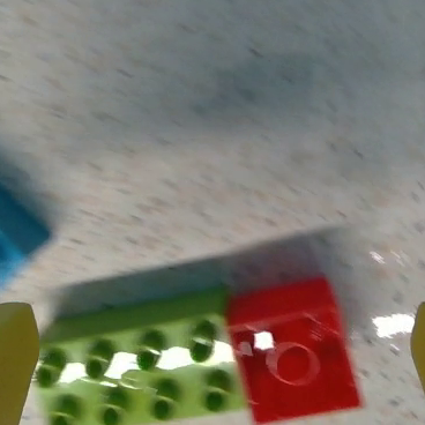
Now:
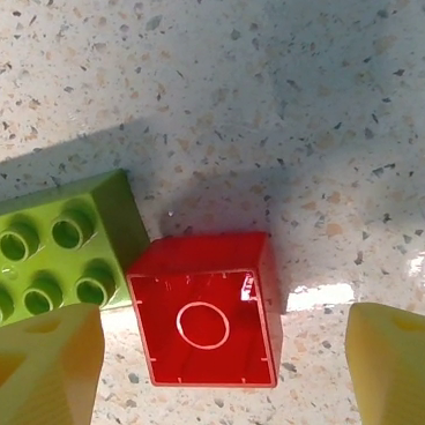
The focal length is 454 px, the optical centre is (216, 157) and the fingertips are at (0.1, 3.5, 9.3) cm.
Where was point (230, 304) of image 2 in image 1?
[315, 341]
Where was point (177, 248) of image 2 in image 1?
[257, 303]
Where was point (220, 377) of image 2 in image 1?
[313, 407]
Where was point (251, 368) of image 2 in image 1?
[338, 396]
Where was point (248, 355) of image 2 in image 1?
[335, 383]
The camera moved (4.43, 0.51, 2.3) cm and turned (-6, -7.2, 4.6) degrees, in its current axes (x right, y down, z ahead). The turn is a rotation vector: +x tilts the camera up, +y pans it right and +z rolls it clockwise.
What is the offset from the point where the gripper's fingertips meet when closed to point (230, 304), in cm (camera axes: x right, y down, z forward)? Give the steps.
In image 1: (315, 341)
Lens distortion: small
With the camera's turn undone = (315, 341) rotated by (6, 7.2, -4.6) degrees = (385, 283)
Disparity in x = 385 − 230 = 155 px
Pixels from centre = 385 − 216 = 169 px
Depth = (focal length × move right − pixels from centre × move ahead) / disparity = (454 × 4.43 − 169 × 2.3) / 155 = (2011.22 − 388.7) / 155 = 1622.52 / 155 = 10.5 cm
Right of the camera = (x − centre x) × depth / focal length = (230 − 216) × 10.5 / 454 = 0.3 cm
Down from the camera = (y − centre y) × depth / focal length = (304 − 157) × 10.5 / 454 = 3.4 cm
Offset = (right, down, depth) − fingertips = (0.3, 3.4, 10.5) − (0.1, 3.5, 9.3) = (0.2, -0.1, 1.2) cm
Between the fingers? maybe
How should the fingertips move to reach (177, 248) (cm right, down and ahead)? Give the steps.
In image 1: (257, 303)
Lens distortion: small
With the camera's turn undone = (257, 303) rotated by (6, 7.2, -4.6) degrees = (323, 249)
Disparity in x = 323 − 177 = 146 px
Pixels from centre = 323 − 216 = 107 px
Depth = (focal length × move right − pixels from centre × move ahead) / disparity = (454 × 4.43 − 107 × 2.3) / 146 = (2011.22 − 246.1) / 146 = 1765.12 / 146 = 12.1 cm
Right of the camera = (x − centre x) × depth / focal length = (177 − 216) × 12.1 / 454 = -1.0 cm
Down from the camera = (y − centre y) × depth / focal length = (248 − 157) × 12.1 / 454 = 2.4 cm
Offset = (right, down, depth) − fingertips = (-1.0, 2.4, 12.1) − (0.1, 3.5, 9.3) = (-1.1, -1.1, 2.8) cm
Between the fingers? no
